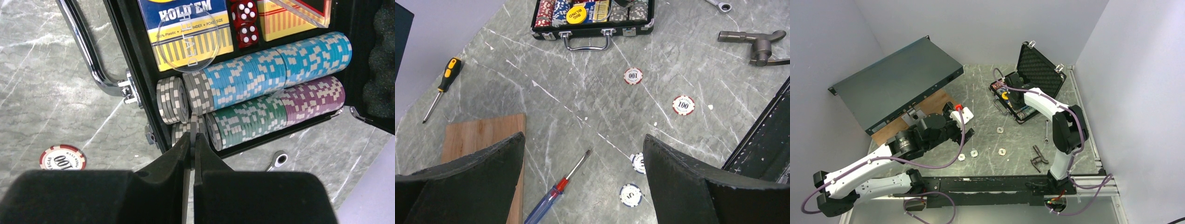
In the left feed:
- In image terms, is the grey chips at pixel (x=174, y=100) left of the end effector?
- yep
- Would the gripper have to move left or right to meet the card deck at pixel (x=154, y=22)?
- left
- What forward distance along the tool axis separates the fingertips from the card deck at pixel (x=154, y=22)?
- about 2.5 inches
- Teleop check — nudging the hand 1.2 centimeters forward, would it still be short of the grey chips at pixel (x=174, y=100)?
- yep
